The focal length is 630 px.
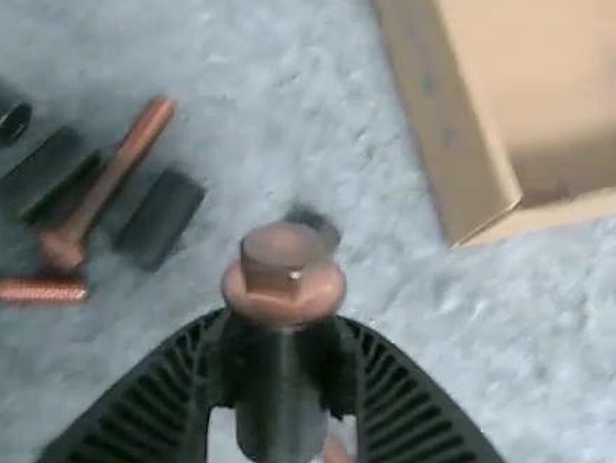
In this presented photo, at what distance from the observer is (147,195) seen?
22.6 centimetres

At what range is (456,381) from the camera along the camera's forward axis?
0.237 m

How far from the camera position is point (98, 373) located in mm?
216

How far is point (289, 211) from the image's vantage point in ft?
0.808

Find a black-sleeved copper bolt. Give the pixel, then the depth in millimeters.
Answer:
(282, 275), 96 millimeters

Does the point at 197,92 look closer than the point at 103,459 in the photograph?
No

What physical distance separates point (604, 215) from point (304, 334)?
0.208 m

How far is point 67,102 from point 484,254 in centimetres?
17.5

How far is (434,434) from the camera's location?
92 mm

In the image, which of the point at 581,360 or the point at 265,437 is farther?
the point at 581,360

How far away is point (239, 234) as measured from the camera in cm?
24.0

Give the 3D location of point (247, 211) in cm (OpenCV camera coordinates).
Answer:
(-2.3, -0.8, 24.3)

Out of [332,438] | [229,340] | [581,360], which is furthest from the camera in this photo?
[581,360]

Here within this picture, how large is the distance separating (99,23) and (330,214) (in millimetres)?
122

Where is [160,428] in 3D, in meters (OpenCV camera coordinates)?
(-0.021, 0.028, 0.089)

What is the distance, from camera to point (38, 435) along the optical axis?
20.7 centimetres

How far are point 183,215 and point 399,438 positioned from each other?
0.492 ft

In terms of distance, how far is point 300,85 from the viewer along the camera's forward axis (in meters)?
0.264
